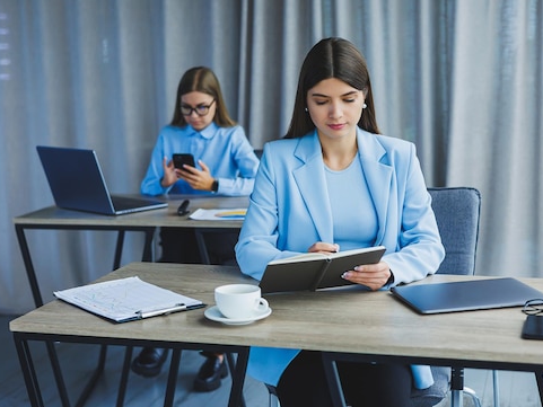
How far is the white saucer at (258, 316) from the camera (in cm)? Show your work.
Opposite edges: (203, 312), (271, 314)
Actual size ≈ 13.0 cm
Size in pixels = √((271 − 203)² + (314 − 312)²) = 68 px
Focal length ≈ 760 px
Depth = focal length × actual size / size in pixels = 760 × 13.0 / 68 = 145.3 cm
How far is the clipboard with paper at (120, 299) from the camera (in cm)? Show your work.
Opposite edges: (54, 293), (204, 305)
Actual size ≈ 32.6 cm
Size in pixels = √((204 − 54)² + (305 − 293)²) = 150 px
Depth = focal length × actual size / size in pixels = 760 × 32.6 / 150 = 165.2 cm
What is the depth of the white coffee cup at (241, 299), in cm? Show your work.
Opposite edges: (214, 301), (267, 301)
Actual size ≈ 10.2 cm
Size in pixels = 267 − 214 = 53 px
Depth = focal length × actual size / size in pixels = 760 × 10.2 / 53 = 146.3 cm
